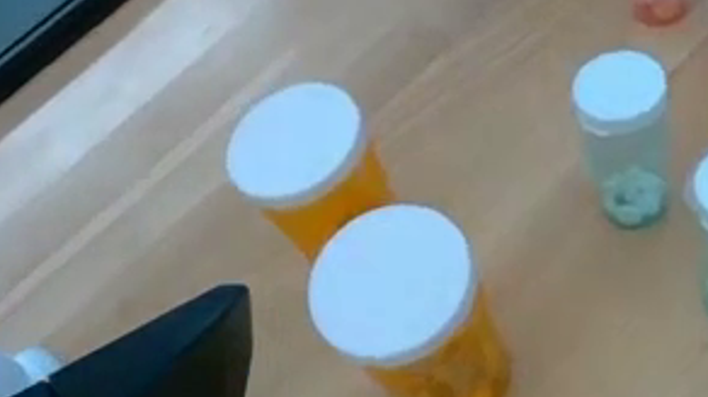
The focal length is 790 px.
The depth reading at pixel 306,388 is 27 centimeters.
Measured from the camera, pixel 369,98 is 40 centimeters away.
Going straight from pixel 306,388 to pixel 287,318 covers 3 centimeters.
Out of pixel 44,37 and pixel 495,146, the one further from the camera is pixel 44,37.
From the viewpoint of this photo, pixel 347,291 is 21 centimeters away.
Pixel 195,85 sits 46 centimeters from the camera.
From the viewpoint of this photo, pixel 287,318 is 29 centimeters away.
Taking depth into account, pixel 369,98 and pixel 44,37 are 24 centimeters apart.
